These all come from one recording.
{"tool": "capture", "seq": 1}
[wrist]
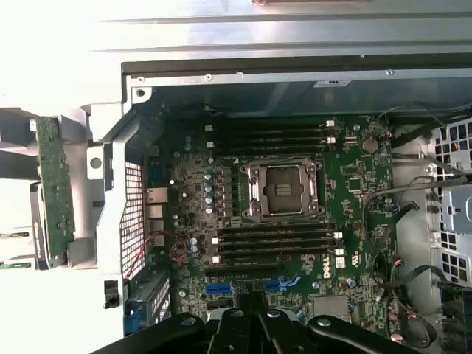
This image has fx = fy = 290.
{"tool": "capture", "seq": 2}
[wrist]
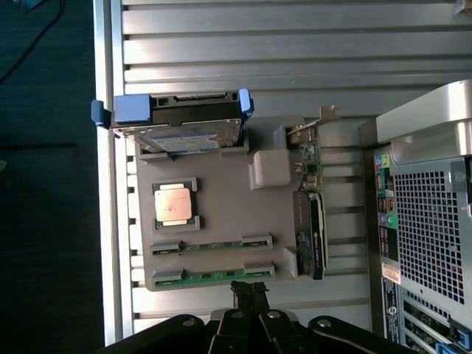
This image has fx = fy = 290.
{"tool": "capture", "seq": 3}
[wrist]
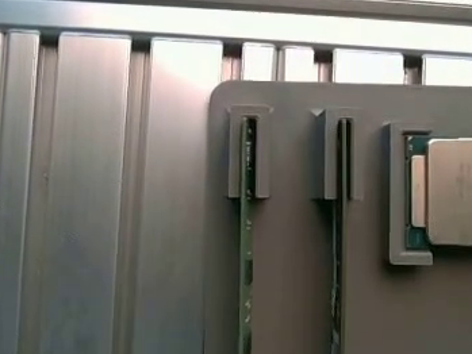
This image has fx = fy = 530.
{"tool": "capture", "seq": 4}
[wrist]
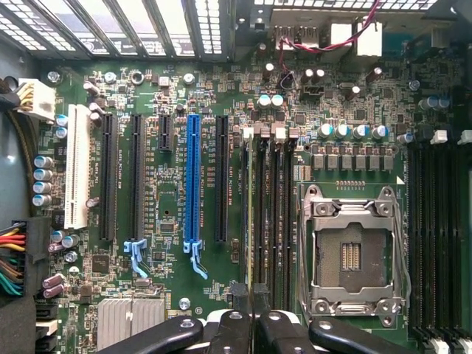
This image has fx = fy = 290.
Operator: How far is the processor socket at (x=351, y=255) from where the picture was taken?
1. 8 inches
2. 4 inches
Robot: 1. 8 inches
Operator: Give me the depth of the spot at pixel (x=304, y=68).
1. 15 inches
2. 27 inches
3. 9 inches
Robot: 3. 9 inches
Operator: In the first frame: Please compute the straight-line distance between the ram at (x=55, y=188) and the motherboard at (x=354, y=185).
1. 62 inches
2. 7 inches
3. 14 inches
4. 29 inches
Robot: 3. 14 inches
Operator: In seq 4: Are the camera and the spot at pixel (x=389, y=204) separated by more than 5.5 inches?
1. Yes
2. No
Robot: 1. Yes
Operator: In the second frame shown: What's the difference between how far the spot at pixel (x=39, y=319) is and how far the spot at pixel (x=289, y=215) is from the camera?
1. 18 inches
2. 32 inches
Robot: 2. 32 inches
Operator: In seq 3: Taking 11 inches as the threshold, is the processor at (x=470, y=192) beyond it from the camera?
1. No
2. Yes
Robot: 1. No
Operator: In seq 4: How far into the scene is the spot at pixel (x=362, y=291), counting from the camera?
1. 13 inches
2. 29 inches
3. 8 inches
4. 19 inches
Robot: 3. 8 inches
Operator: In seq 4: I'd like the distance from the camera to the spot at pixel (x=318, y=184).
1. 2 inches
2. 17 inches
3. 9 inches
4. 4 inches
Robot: 3. 9 inches
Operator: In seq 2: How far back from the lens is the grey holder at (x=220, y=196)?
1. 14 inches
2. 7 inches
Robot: 1. 14 inches
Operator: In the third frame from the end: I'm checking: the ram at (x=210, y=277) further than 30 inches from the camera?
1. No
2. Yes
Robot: 1. No
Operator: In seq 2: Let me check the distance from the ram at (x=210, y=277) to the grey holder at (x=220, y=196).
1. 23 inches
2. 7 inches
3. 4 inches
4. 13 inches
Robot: 3. 4 inches
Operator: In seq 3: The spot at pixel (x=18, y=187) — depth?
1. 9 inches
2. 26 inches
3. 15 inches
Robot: 1. 9 inches
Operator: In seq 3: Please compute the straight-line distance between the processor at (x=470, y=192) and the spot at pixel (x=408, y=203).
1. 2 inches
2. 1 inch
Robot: 2. 1 inch
